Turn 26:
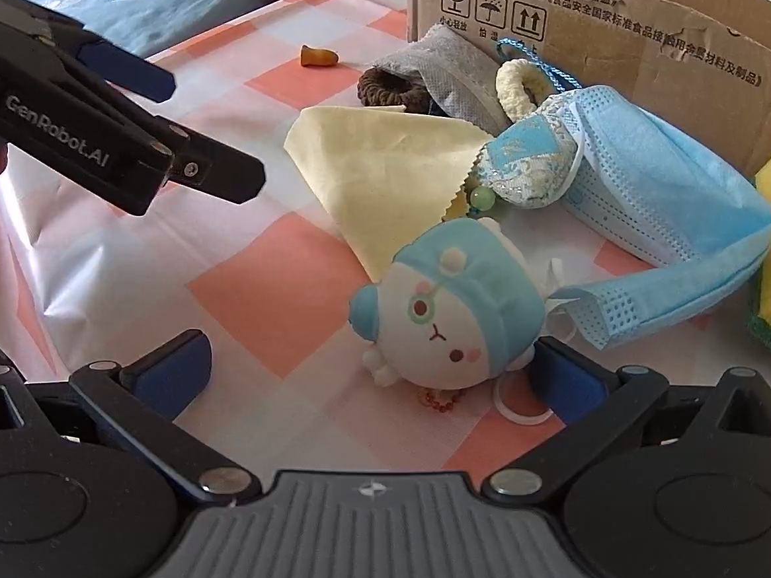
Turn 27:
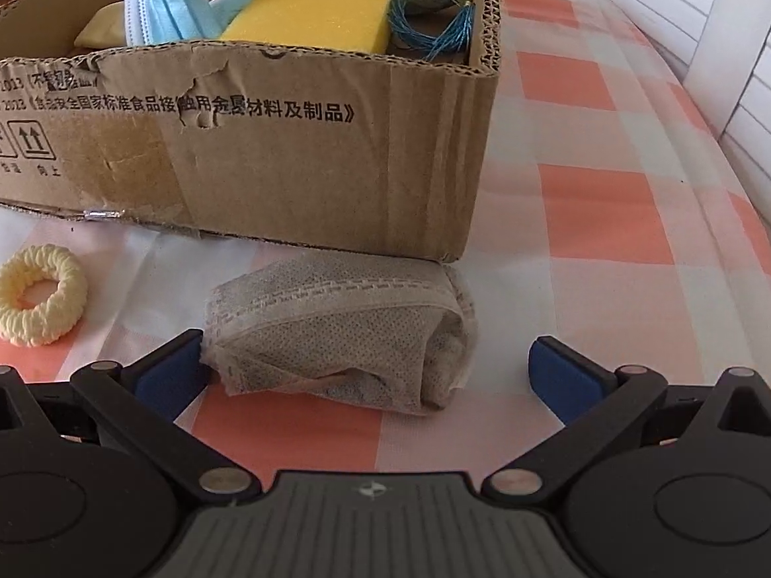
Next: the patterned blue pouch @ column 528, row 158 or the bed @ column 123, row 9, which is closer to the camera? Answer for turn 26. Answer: patterned blue pouch
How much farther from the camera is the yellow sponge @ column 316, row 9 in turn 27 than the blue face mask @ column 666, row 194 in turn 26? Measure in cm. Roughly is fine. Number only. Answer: 5
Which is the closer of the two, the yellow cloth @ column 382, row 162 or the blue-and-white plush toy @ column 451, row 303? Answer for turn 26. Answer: blue-and-white plush toy
